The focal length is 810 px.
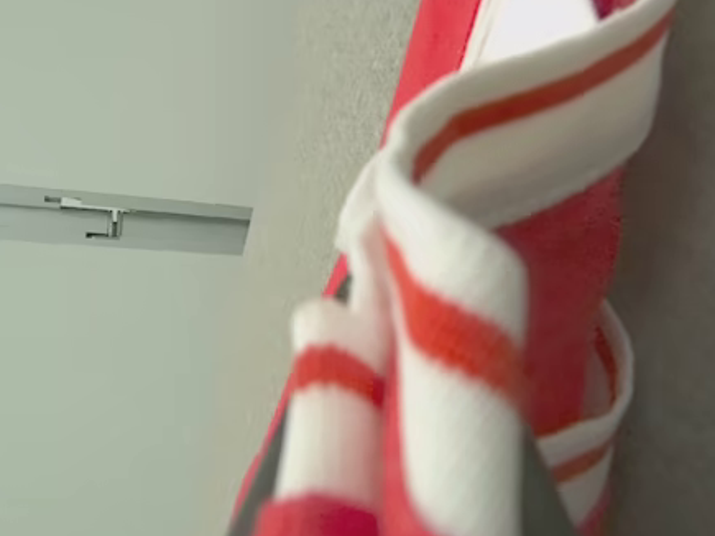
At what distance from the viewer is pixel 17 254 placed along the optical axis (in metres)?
0.812

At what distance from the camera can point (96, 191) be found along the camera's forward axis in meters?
0.793

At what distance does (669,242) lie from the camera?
0.367 feet

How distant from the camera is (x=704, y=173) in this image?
10.6 centimetres

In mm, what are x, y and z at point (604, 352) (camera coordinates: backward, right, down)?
(-119, 36, 12)

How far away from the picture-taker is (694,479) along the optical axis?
112 mm

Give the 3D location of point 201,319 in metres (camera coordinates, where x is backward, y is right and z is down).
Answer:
(-0.922, -0.173, 0.056)

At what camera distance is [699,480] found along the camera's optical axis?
111 millimetres

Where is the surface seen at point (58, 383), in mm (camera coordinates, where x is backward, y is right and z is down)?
(-949, -342, 132)

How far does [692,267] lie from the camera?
0.109m

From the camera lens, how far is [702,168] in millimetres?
106

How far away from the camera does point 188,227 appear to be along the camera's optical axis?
830mm
